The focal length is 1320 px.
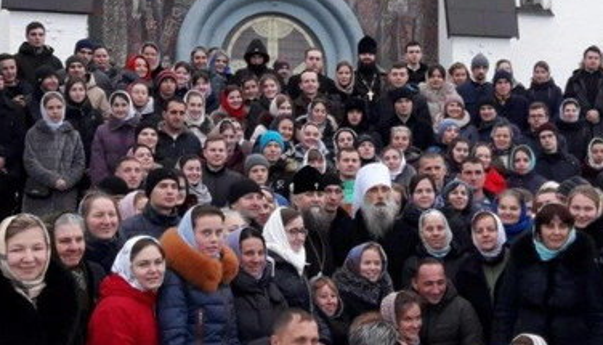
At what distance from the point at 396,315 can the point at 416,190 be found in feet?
6.05

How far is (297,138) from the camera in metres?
11.0

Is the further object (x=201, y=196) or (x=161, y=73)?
(x=161, y=73)

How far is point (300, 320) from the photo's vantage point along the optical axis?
579 centimetres

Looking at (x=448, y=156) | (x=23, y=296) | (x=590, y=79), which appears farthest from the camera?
(x=590, y=79)

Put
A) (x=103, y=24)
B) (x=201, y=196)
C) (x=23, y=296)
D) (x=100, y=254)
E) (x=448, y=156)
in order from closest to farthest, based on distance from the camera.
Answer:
(x=23, y=296)
(x=100, y=254)
(x=201, y=196)
(x=448, y=156)
(x=103, y=24)

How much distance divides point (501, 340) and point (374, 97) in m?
6.23

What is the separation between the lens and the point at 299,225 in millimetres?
7548

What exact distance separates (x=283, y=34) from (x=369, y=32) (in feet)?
4.65

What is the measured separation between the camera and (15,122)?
10.7 m

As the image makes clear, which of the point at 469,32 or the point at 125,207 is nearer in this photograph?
the point at 125,207

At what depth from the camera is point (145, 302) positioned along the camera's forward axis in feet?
20.7

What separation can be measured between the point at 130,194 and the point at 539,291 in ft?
8.97

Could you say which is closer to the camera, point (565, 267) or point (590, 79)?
point (565, 267)

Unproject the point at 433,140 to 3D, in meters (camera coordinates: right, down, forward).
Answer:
(1.23, -0.30, 12.29)

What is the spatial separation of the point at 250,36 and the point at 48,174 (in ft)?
37.9

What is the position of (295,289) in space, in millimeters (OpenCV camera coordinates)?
(-30, 649, 7347)

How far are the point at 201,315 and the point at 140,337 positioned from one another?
32 cm

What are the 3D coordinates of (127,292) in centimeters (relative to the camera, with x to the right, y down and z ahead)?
(-82, 57, 630)

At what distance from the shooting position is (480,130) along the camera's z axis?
1239 cm

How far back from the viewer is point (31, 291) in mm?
5350

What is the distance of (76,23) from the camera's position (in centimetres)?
2019

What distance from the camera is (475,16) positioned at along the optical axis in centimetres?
2166
